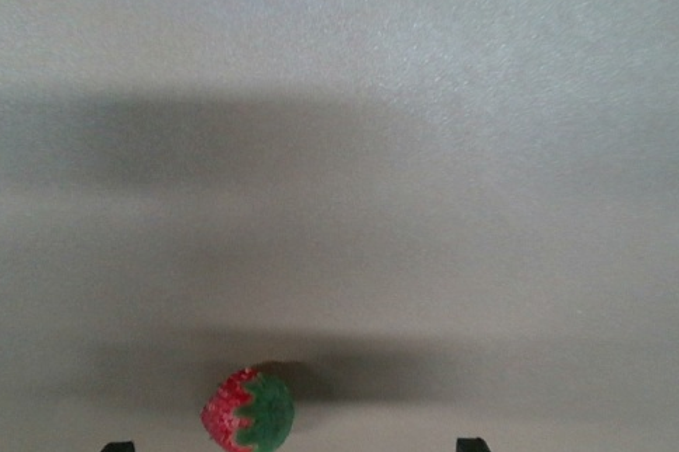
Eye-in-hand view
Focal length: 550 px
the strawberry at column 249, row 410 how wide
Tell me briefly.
Close to 3.2 centimeters.

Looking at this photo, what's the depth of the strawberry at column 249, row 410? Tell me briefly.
19.1 centimeters.

